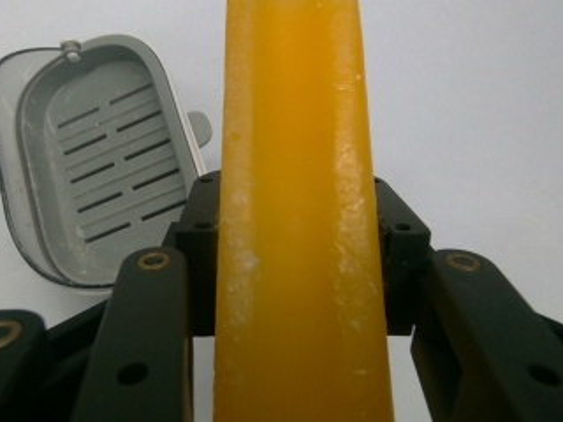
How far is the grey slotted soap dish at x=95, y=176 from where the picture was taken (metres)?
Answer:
0.19
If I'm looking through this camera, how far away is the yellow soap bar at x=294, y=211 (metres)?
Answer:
0.08
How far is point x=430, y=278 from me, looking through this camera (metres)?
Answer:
0.08
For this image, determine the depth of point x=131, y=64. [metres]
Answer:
0.19
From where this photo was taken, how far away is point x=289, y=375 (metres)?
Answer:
0.07
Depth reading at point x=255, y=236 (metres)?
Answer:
0.07
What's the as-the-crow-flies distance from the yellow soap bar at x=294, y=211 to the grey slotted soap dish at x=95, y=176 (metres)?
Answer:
0.15
